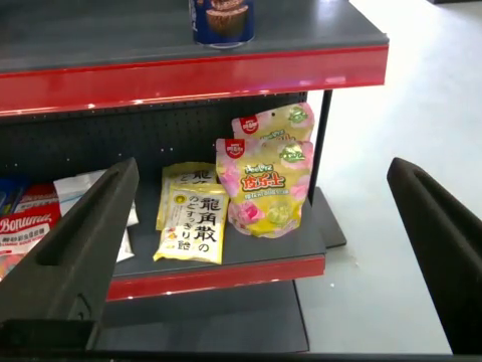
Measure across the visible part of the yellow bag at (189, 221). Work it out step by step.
Actual span ≈ 12.3 cm
Edges: (165, 219), (224, 226)
Span in the image = √((224 − 165)² + (226 − 219)²) = 59 px
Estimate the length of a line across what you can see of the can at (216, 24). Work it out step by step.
Actual span ≈ 6.1 cm
Edges: (192, 24), (253, 24)
Span in the image = 253 − 192 = 61 px
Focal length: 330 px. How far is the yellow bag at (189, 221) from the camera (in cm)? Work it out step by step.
Depth = focal length × actual span ÷ span in the image = 330 × 12.3 ÷ 59 = 68.8 cm
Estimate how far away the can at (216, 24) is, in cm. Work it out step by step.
Depth = focal length × actual span ÷ span in the image = 330 × 6.1 ÷ 61 = 33.0 cm
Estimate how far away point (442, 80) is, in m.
2.035
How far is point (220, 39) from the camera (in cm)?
32.6
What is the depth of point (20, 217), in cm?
68.1
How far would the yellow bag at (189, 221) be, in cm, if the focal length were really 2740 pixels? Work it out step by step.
Depth = focal length × actual span ÷ span in the image = 2740 × 12.3 ÷ 59 = 571.2 cm
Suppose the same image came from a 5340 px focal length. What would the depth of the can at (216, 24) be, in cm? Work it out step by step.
Depth = focal length × actual span ÷ span in the image = 5340 × 6.1 ÷ 61 = 534.0 cm
